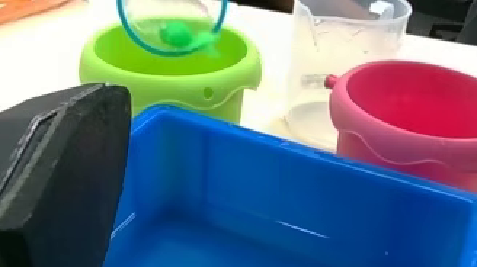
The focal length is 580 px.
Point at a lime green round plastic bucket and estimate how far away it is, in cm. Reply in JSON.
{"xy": [201, 81], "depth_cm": 34.1}
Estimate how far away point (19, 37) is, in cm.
61.9
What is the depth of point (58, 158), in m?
0.066
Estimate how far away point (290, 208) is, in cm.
32.4
